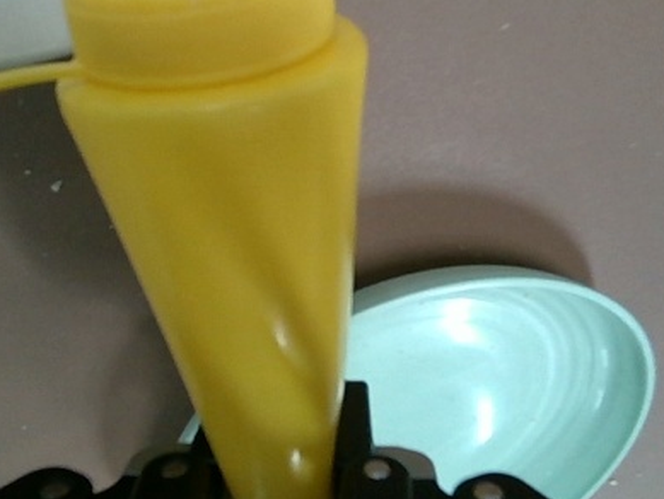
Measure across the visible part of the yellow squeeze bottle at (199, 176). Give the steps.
Physical size ≈ 4.5 cm
Edge pixels: (90, 169), (354, 186)
Size in pixels = sqrt((354 - 90)^2 + (186 - 169)^2) = 265 px
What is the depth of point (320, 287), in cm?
11.9
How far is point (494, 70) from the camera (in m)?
0.197
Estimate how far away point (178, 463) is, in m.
0.119
